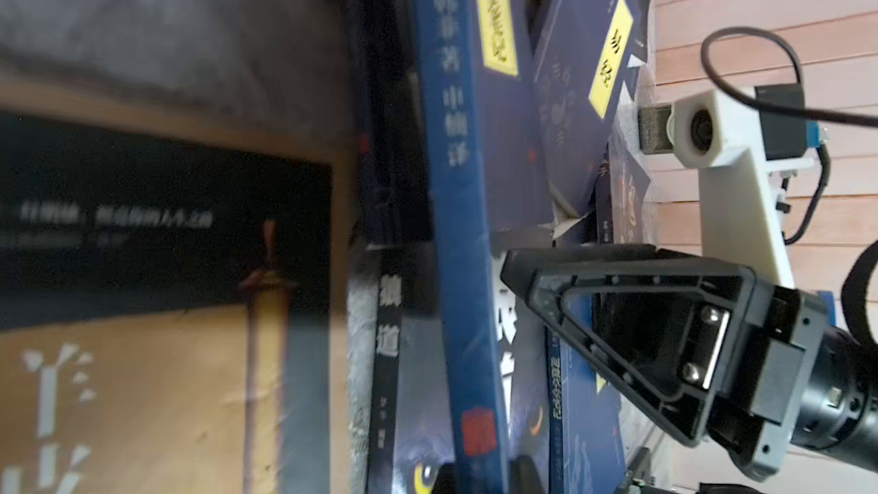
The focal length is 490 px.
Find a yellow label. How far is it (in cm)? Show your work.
Location: (616, 41)
Opposite edges: (595, 111), (627, 6)
Size in the image = sqrt((627 - 595)^2 + (111 - 6)^2) = 110 px
Real size: about 9.2 cm
Distance = focal length * real size / size in the image = 490 * 9.2 / 110 = 41.0 cm
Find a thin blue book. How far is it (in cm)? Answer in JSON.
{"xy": [470, 399], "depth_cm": 6.8}
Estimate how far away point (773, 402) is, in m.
0.18
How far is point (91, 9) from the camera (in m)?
0.11
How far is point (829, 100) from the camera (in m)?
0.70
